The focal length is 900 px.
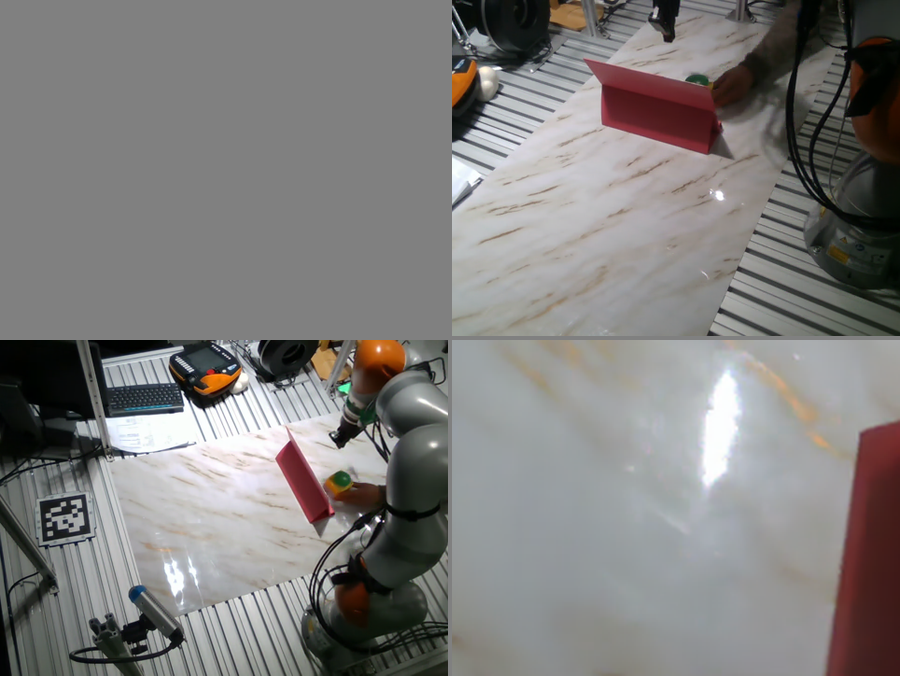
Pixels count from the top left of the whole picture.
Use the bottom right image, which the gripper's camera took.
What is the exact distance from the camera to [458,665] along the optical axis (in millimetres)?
421

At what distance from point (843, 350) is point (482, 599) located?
201 millimetres

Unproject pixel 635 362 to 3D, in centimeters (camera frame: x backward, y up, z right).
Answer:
(-43.0, 6.6, -1.8)

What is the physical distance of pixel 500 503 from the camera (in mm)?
427

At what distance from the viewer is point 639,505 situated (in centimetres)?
42.4

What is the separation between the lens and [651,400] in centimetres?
42.8

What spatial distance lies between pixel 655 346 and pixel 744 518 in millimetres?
89

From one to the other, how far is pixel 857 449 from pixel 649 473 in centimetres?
9.8

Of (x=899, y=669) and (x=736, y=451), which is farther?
(x=736, y=451)

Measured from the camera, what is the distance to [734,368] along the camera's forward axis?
0.43 metres

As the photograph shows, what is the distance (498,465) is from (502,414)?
0.89 inches

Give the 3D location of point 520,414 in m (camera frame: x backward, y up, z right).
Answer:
(-0.430, 0.041, -0.069)

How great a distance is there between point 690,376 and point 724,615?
0.365ft

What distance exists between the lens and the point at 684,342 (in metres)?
0.43

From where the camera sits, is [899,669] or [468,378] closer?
[899,669]

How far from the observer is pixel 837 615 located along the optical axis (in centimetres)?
41.6

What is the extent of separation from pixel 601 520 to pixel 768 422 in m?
0.09

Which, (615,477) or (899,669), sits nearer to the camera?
(899,669)

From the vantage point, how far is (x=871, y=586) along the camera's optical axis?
0.39 meters

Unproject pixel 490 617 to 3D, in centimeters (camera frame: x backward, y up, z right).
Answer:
(-42.3, -5.0, -8.2)

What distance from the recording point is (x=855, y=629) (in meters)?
0.40
